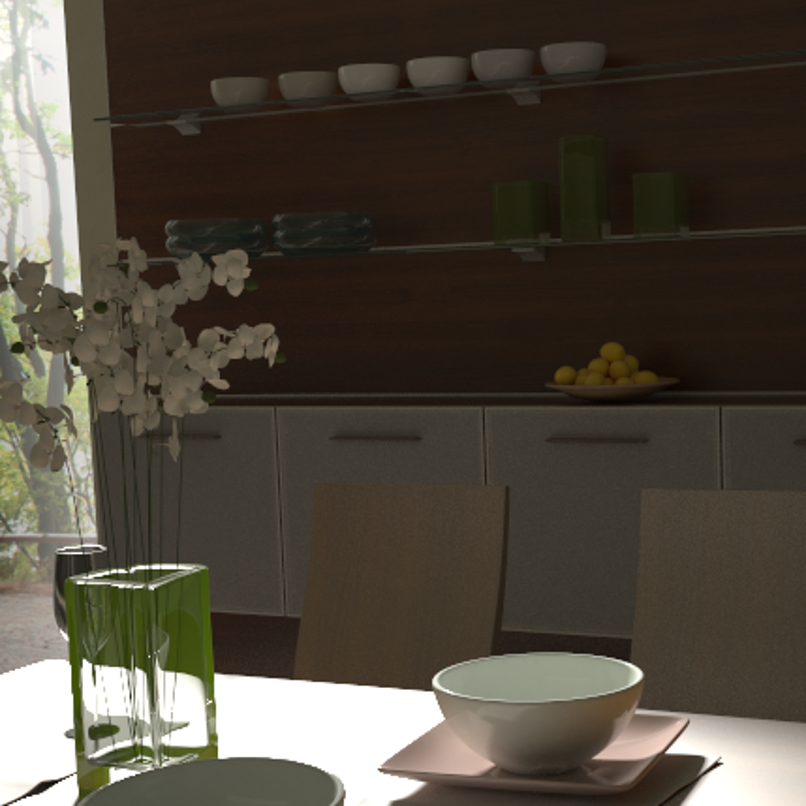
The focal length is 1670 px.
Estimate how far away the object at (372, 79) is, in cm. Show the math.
Edges: (338, 80), (400, 77)
Actual size ≈ 16.2 cm
Apparent size = sqrt((400 - 338)^2 + (80 - 77)^2) = 62 px
Distance from the camera = focal length * actual size / apparent size = 1670 * 16.2 / 62 = 436.4 cm
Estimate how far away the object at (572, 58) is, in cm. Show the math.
Edges: (540, 59), (605, 55)
Actual size ≈ 16.4 cm
Apparent size = sqrt((605 - 540)^2 + (59 - 55)^2) = 65 px
Distance from the camera = focal length * actual size / apparent size = 1670 * 16.4 / 65 = 421.4 cm
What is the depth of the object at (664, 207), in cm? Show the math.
Edges: (660, 172), (660, 235)
Actual size ≈ 15.5 cm
Apparent size = 235 - 172 = 63 px
Distance from the camera = focal length * actual size / apparent size = 1670 * 15.5 / 63 = 410.9 cm
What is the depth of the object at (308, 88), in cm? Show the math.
Edges: (279, 87), (337, 82)
Actual size ≈ 15.8 cm
Apparent size = sqrt((337 - 279)^2 + (87 - 82)^2) = 58 px
Distance from the camera = focal length * actual size / apparent size = 1670 * 15.8 / 58 = 454.9 cm
